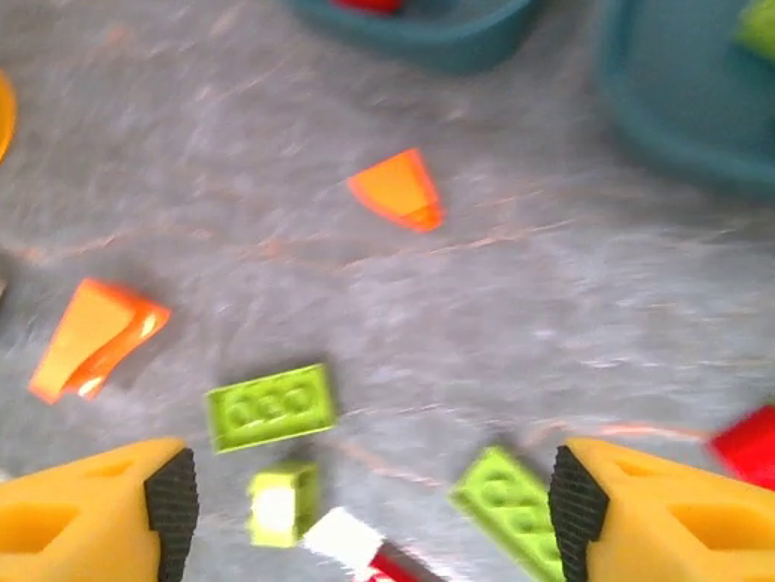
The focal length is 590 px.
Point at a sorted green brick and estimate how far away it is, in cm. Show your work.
Location: (285, 405)
Endpoints: (262, 378), (276, 439)
Span in pixels = sqrt((276 - 262)^2 + (439 - 378)^2) = 63 px
True span ≈ 3.1 cm
Distance from the camera = focal length * true span / span in pixels = 590 * 3.1 / 63 = 29.0 cm
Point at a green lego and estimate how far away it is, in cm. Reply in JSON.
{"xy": [282, 489], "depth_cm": 26.7}
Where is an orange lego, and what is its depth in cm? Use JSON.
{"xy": [110, 320], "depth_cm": 30.4}
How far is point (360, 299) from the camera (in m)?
0.30
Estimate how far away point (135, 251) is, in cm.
34.4
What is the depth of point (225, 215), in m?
0.33
